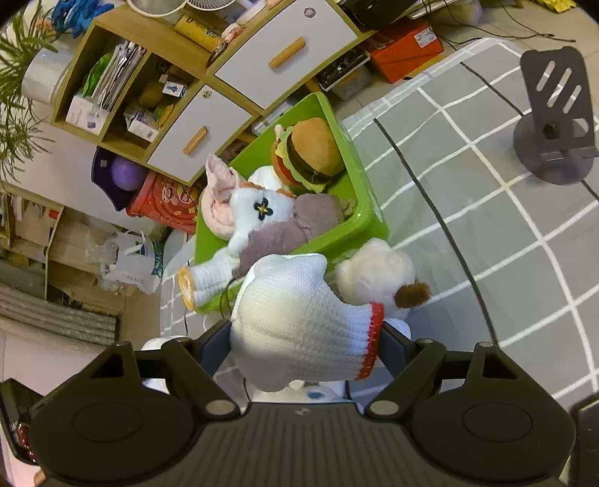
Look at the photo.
Has the spot at pixel x=108, y=306 got more than 98 cm of space between it and the camera?
Answer:
yep
What is the Euclidean distance between the burger plush located at x=311, y=153 and the green bin located at x=359, y=213?
Answer:
10.2 cm
Depth to the grey checked cloth located at x=486, y=209, please.
Answer:
19.9 cm
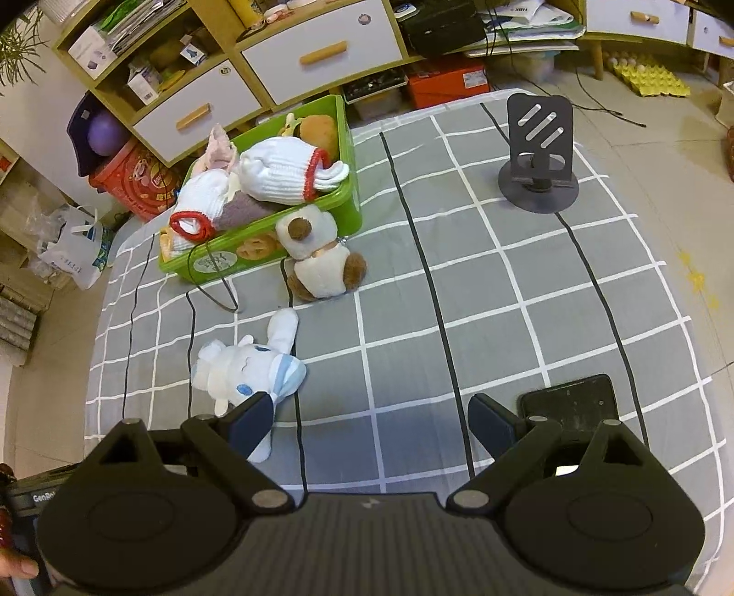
Has the black phone located at x=569, y=404 got more than 30 cm of space between it and the camera?
Answer:
nope
What is the Euclidean distance between the black phone located at x=569, y=404 and the dark phone stand located at x=539, y=151?
Answer:
21.0 cm
Depth to the spot at pixel x=325, y=323, please.
Answer:
32.4 cm
